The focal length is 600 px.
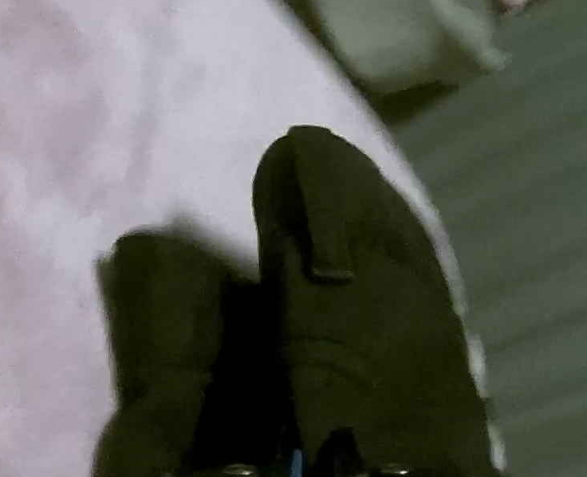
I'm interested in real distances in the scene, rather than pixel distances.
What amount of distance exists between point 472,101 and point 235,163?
4.723ft

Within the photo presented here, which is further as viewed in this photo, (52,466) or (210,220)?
(210,220)

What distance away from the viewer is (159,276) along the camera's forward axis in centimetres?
17.7

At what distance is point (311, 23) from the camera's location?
146.8 cm

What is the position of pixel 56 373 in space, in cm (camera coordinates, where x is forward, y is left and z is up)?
(15.6, 6.9, -3.7)

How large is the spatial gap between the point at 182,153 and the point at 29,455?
0.550 ft

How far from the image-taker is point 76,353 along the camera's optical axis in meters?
0.166

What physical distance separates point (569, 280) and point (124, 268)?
120.6 centimetres

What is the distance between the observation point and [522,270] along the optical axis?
1.269m

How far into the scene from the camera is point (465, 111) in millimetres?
1594

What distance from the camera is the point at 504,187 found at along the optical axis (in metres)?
1.404

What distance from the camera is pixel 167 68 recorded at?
0.963ft

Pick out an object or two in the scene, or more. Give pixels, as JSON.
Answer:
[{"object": "black pants", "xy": [348, 266]}]

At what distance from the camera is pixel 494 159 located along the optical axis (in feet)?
4.795

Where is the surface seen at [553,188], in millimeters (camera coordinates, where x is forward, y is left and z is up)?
(1323, -626, 131)

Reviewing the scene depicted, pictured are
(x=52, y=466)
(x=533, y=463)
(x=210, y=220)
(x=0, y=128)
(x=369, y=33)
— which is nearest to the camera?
(x=52, y=466)

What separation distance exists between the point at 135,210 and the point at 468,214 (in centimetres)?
130.4

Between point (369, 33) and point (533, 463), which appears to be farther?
point (369, 33)
